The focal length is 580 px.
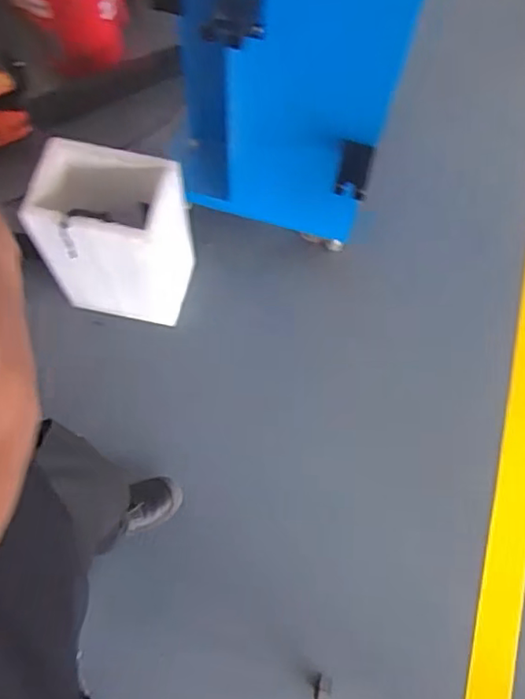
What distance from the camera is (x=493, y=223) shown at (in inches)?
71.71

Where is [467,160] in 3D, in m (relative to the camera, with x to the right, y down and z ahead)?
(0.639, -0.590, 1.815)

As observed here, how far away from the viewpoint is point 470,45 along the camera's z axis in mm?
1667

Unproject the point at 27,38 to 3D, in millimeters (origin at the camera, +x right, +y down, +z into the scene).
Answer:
(-720, -951, 1798)

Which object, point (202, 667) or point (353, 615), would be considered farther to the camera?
point (353, 615)

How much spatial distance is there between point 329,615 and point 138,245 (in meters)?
1.098

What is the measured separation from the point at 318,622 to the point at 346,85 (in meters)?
1.329

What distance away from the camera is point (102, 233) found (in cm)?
121.1

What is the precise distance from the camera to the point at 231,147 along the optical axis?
1.418 metres

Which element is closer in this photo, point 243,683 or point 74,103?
point 243,683

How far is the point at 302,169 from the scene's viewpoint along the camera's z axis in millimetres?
1387

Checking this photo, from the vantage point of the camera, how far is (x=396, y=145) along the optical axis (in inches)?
72.79

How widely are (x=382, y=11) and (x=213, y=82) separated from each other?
26.79 inches

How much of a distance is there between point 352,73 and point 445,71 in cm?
73.1

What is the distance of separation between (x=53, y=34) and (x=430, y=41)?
1.098 m

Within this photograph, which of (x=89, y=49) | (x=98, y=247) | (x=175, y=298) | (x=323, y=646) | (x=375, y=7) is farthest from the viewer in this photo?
(x=89, y=49)

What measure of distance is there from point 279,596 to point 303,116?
1.257 metres

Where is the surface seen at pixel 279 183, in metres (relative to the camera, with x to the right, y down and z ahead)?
(0.043, -0.411, 1.449)

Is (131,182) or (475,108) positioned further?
(475,108)

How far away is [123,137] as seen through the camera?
5.714 feet

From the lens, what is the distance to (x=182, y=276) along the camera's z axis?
1320 millimetres

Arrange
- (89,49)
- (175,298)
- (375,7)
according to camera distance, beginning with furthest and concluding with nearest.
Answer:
(89,49), (175,298), (375,7)

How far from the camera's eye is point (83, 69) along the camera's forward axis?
5.862ft
